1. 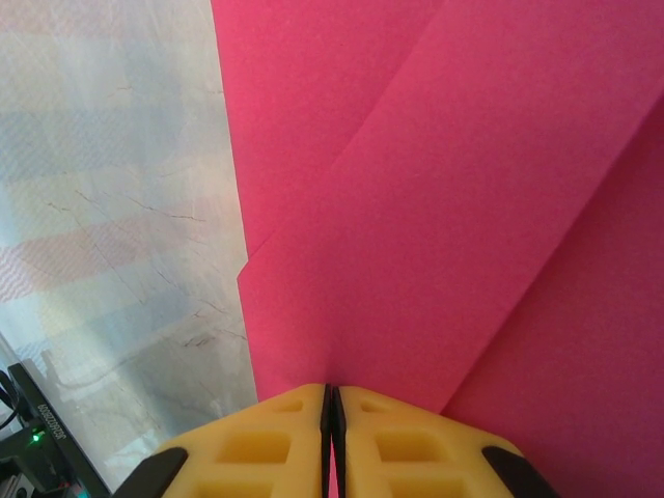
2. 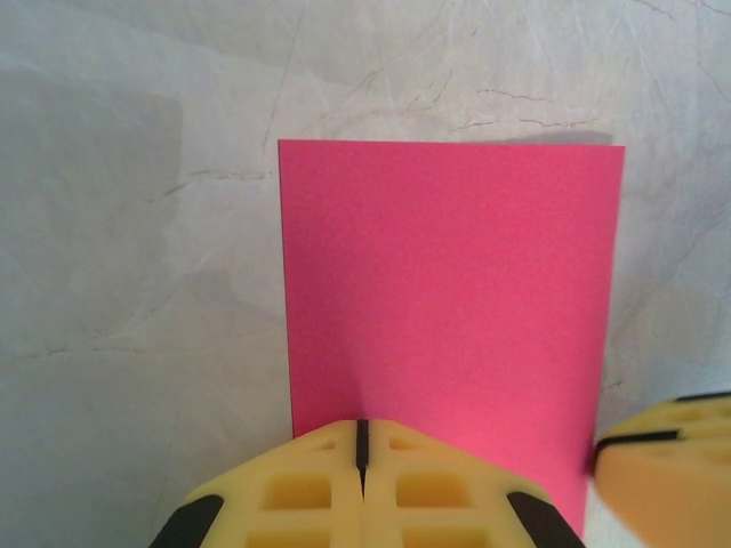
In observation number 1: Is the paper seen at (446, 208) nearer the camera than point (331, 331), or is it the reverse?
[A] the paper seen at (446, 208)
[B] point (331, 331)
[A] the paper seen at (446, 208)
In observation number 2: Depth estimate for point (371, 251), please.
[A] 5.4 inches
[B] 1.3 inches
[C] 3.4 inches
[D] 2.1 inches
[C] 3.4 inches
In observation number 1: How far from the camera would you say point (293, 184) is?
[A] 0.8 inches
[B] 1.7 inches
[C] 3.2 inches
[C] 3.2 inches
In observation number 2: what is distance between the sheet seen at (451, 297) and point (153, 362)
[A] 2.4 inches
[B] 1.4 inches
[A] 2.4 inches
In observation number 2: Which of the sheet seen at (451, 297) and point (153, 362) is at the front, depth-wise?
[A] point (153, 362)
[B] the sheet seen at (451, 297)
[A] point (153, 362)
